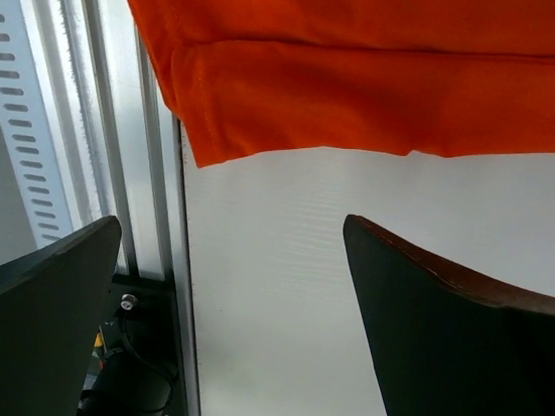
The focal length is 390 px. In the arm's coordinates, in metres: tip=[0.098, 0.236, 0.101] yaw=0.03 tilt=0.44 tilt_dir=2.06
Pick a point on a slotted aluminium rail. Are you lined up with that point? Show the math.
Slotted aluminium rail: at (21, 84)
Going straight down, the gripper lands at: (259, 149)
Error right in the image ~ -0.154 m
Error up in the image ~ 0.024 m
Image right, in the arm's axes = (cos(yaw), sin(yaw)) = (cos(0.03), sin(0.03)) = (1.000, 0.030)
Image up, in the arm's axes = (-sin(yaw), cos(yaw)) = (-0.030, 1.000)
Move = error right * image right + error up * image up = -0.154 * (1.000, 0.030) + 0.024 * (-0.030, 1.000) = (-0.155, 0.019) m
Goal = tip + move = (0.098, 0.236) + (-0.155, 0.019) = (-0.057, 0.255) m
Distance to move = sqrt((-0.155)**2 + 0.019**2) = 0.156 m
Lined up (within 0.02 m)? 0.156 >= 0.02, so no
